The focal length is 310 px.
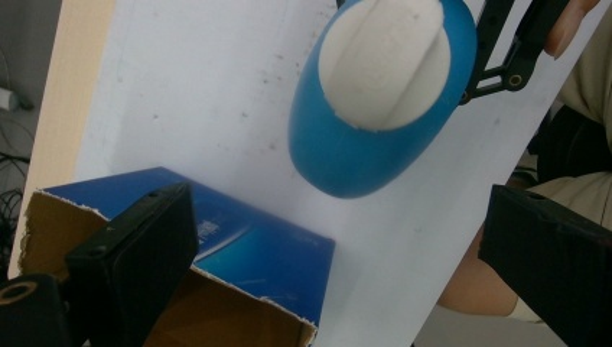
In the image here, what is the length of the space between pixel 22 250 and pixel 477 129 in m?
0.45

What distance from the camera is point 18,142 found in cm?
124.1

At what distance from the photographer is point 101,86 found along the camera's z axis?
1.305ft

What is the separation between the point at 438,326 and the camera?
1125 mm

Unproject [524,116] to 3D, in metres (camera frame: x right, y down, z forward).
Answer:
(0.233, -0.061, 0.332)

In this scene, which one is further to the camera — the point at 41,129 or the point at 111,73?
the point at 41,129

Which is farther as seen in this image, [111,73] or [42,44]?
[42,44]

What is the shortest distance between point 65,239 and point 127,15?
0.878 ft

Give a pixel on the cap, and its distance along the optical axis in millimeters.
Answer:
[383, 61], 68 millimeters

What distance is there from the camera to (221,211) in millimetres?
342

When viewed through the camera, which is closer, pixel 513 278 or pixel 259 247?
pixel 513 278

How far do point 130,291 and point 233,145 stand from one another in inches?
12.99

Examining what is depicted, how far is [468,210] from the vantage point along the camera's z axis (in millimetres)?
357

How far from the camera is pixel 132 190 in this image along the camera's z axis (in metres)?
0.31

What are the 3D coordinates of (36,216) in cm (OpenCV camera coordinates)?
(-22.6, 3.5, 26.0)

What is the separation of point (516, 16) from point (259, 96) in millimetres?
283

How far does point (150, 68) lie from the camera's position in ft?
1.26

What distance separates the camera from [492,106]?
334mm
